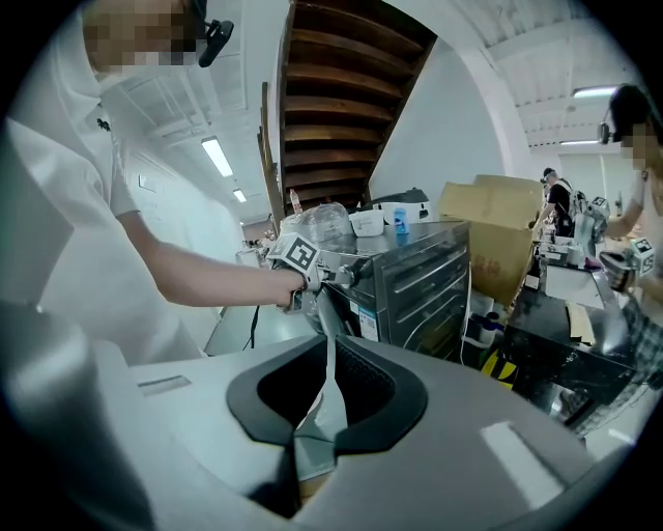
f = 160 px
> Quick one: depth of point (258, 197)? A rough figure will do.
374 cm
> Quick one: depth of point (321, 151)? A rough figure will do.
152 cm
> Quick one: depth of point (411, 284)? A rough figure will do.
38 cm
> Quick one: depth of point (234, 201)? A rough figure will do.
356 cm
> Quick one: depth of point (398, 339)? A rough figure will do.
40 cm
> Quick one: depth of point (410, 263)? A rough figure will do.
37 cm
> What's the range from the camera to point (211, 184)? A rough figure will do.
284 cm
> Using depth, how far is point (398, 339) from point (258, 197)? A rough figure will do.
439 cm
